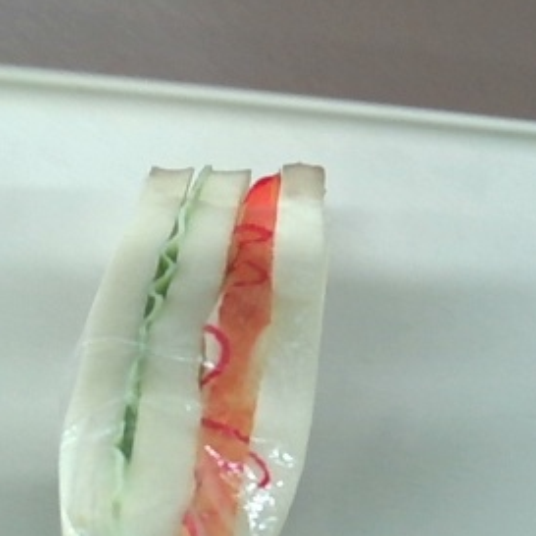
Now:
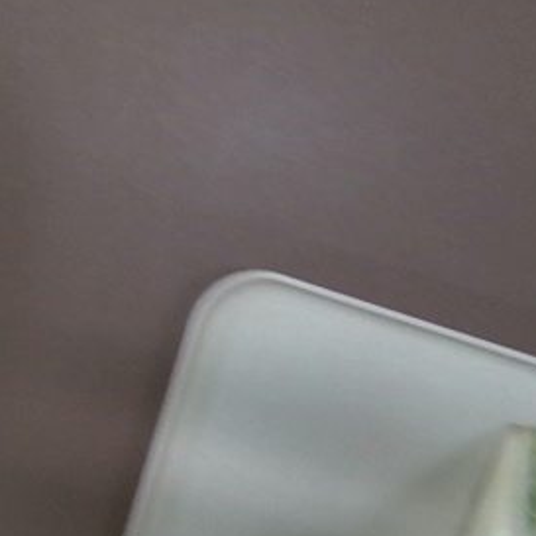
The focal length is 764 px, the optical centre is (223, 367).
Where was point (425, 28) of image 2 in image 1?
out of view
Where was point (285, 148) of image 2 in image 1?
out of view
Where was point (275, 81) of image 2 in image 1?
out of view
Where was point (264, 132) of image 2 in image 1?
out of view
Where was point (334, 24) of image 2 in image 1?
out of view
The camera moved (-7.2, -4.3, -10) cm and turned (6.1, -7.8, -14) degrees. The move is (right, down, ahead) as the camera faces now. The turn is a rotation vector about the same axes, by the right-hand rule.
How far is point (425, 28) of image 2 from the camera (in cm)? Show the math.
Same point in image 1: out of view, so can't triangulate
Depth ≈ 33.8 cm
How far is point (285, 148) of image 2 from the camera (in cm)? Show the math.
Same point in image 1: out of view, so can't triangulate
Depth ≈ 35.3 cm
